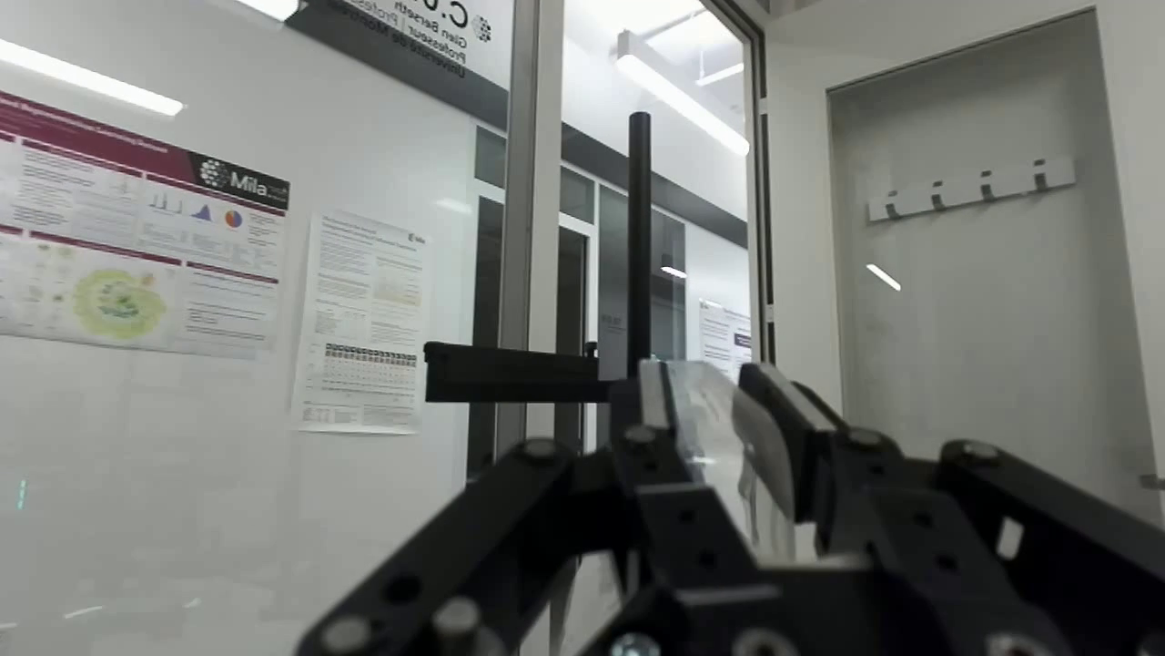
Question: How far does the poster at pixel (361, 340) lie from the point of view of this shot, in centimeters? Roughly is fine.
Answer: Somewhere near 263cm.

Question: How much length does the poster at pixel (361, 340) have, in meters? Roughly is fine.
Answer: It's about 0.85m long.

